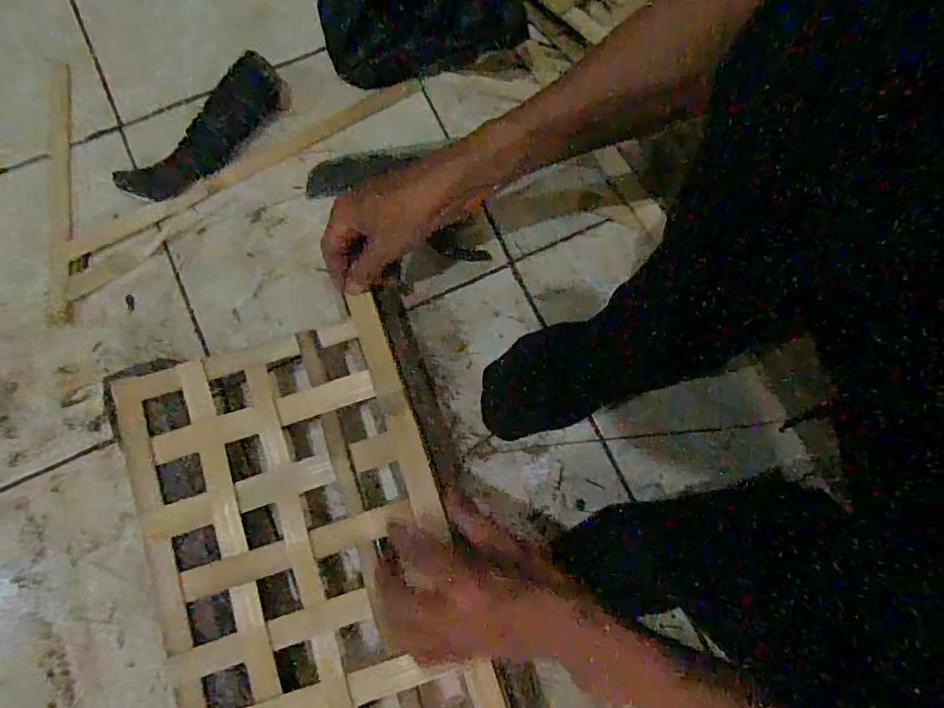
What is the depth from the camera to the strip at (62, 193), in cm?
55.8
